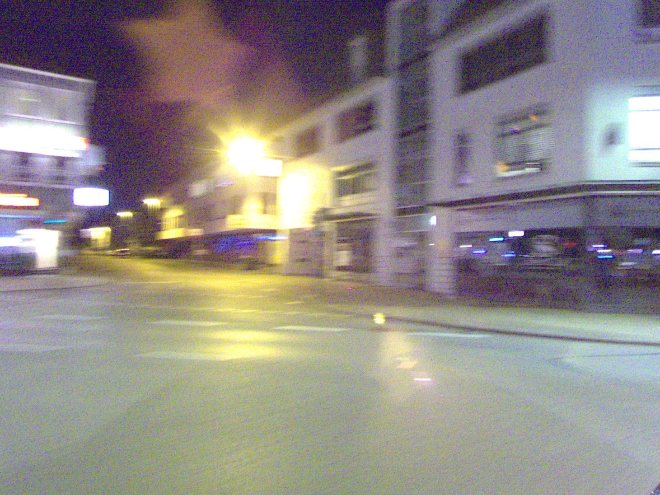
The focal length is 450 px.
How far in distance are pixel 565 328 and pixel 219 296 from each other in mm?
11286

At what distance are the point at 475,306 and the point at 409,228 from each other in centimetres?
845

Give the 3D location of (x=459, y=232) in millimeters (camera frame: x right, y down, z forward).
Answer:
(5289, -599, 18404)

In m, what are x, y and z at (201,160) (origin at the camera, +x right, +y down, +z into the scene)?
(-17.04, -11.18, 59.44)

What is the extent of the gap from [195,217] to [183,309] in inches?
1745

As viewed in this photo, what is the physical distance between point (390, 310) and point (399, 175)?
10.5 metres

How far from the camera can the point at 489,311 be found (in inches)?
507

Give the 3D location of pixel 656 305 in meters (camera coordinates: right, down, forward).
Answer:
(9.49, 1.63, 13.22)

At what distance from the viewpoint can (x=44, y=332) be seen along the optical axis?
8.63 metres

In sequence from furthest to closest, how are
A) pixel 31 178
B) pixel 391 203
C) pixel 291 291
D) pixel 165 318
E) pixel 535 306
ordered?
pixel 31 178 > pixel 391 203 > pixel 291 291 > pixel 535 306 > pixel 165 318

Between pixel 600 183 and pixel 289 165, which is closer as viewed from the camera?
pixel 600 183

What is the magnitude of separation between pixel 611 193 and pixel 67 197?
80.2 feet

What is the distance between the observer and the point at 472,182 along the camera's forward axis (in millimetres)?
17397

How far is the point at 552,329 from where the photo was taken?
392 inches

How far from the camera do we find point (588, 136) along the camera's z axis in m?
13.7

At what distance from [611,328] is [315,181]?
20.1 m

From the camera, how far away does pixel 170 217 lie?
66079mm

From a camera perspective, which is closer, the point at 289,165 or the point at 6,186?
the point at 6,186

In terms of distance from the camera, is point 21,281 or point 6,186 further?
point 6,186

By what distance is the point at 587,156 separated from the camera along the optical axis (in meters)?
13.7

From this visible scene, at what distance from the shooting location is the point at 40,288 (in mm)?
17443

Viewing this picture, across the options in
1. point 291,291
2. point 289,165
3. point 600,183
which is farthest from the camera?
point 289,165

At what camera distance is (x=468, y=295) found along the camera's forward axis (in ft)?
56.5
